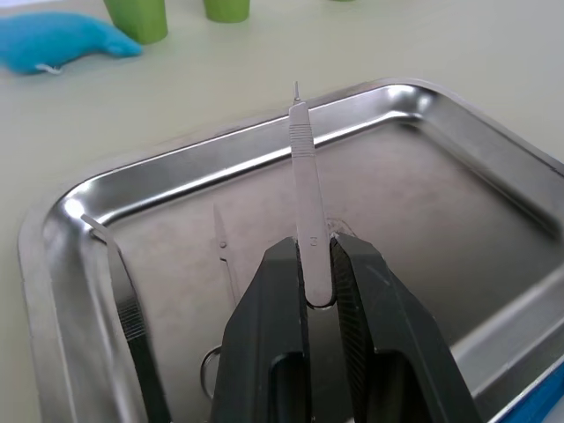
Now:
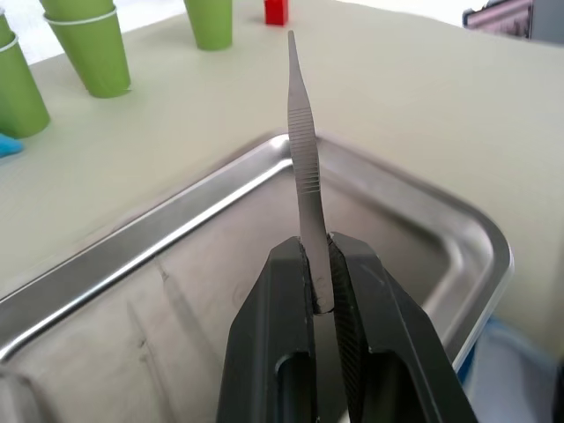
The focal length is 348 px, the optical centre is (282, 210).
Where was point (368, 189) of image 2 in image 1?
[482, 157]
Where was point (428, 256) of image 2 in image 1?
[539, 241]
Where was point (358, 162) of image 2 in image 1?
[479, 125]
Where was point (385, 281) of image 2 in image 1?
on the gripper
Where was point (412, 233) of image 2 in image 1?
[525, 213]
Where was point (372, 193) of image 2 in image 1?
[485, 163]
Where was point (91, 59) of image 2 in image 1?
out of view
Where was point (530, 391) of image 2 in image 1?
out of view
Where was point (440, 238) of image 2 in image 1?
[557, 225]
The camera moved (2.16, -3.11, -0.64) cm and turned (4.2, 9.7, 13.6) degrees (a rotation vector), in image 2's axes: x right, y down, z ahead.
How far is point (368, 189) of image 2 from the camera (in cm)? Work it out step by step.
Same point in image 1: (482, 157)
Lens distortion: small
Without the rotation = (482, 157) rotated by (-4.2, -9.7, -13.6) degrees = (395, 151)
Shift in y = 151 − 189 = -38 px
Pixels from centre = 151 − 210 = -59 px
Depth = (focal length × move down − pixels from centre × move ahead) ÷ shift = (348 × (-3.11) − (-59) × (-0.64)) ÷ (-38) = (-1082.28 − 37.76) ÷ (-38) = -1120.04 ÷ (-38) = 29.5 cm
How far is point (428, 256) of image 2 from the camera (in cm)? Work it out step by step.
Same point in image 1: (539, 241)
Lens distortion: too large to triangulate
Estimated depth ≈ 24.3 cm
